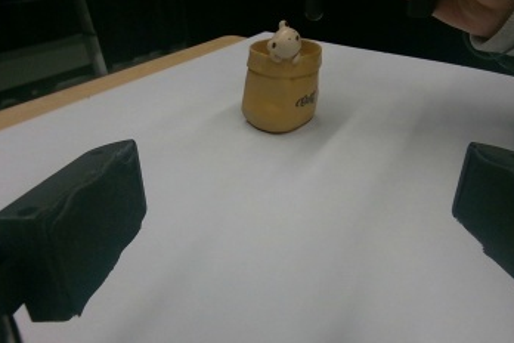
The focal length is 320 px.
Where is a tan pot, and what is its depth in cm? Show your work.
Pixel: (281, 89)
Edges: (245, 81), (316, 89)
Size in pixels = sqrt((316 - 245)^2 + (89 - 81)^2) = 71 px
Actual size: about 7.2 cm
Depth = focal length * actual size / size in pixels = 320 * 7.2 / 71 = 32.5 cm
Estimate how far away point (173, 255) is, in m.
0.21
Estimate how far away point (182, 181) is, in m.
0.27
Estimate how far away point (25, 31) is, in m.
1.54
